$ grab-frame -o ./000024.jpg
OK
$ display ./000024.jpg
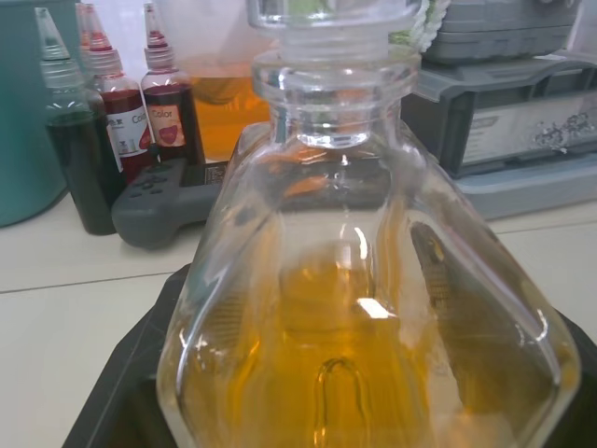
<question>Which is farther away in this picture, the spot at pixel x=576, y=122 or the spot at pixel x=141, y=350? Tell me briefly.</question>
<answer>Looks like the spot at pixel x=576, y=122.</answer>
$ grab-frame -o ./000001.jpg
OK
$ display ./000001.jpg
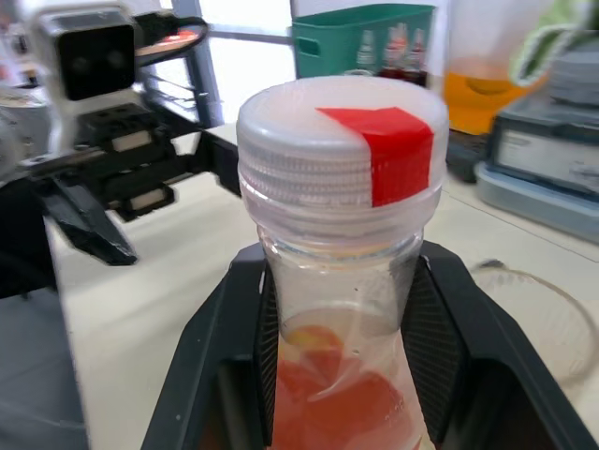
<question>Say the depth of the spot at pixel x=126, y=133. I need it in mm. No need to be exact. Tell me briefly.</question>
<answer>Looks like 192 mm.</answer>
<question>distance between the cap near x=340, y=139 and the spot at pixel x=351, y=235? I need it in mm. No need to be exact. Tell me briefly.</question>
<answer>Looks like 17 mm.</answer>
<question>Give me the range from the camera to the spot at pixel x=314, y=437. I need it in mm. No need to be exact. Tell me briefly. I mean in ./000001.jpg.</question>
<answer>About 94 mm from the camera.</answer>
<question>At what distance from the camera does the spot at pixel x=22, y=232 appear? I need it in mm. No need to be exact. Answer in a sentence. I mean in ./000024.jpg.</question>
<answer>I'd say 273 mm.</answer>
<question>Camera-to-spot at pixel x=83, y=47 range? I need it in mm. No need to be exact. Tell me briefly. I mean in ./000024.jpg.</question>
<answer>Close to 268 mm.</answer>
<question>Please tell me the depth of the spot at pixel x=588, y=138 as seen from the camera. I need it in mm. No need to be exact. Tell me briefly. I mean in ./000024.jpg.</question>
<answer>Looks like 282 mm.</answer>
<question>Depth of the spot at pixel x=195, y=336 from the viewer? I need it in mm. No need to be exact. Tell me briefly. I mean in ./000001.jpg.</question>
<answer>Estimated at 62 mm.</answer>
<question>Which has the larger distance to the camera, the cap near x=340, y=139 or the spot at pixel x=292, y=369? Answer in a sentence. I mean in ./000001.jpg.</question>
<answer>The spot at pixel x=292, y=369 is the more distant one.</answer>
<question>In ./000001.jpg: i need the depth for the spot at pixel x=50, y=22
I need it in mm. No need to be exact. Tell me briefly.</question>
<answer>Roughly 162 mm from the viewpoint.</answer>
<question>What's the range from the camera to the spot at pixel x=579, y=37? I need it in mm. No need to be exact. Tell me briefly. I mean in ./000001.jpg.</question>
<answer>Maybe 348 mm.</answer>
